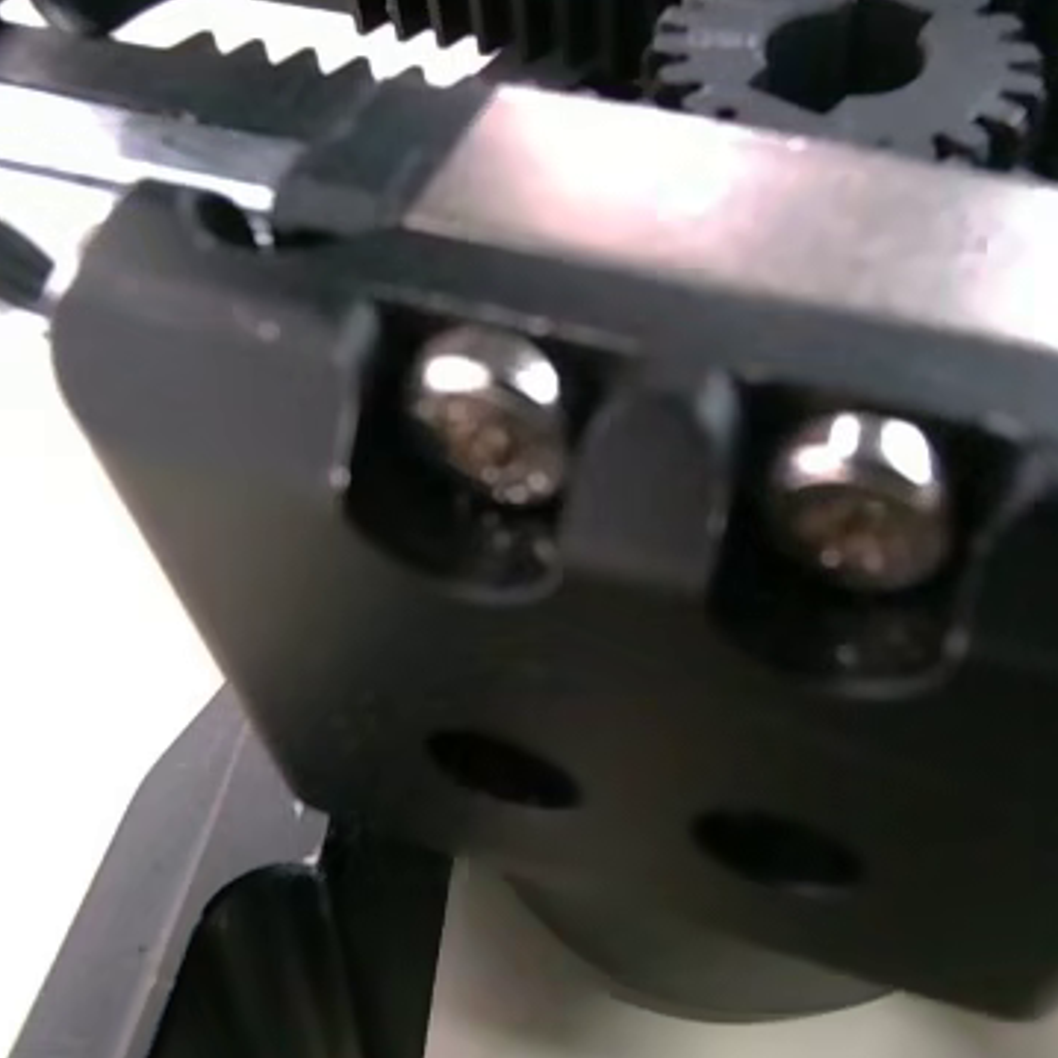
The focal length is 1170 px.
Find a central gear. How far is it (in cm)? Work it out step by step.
Location: (829, 45)
Edges: (667, 11), (1040, 84)
Apparent span = √((1040 − 667)² + (84 − 11)²) = 380 px
Real span ≈ 2.0 cm
Depth = focal length × real span ÷ apparent span = 1170 × 2.0 ÷ 380 = 6.2 cm
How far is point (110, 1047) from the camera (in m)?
0.057
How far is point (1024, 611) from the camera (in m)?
0.050
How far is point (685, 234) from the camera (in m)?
0.051
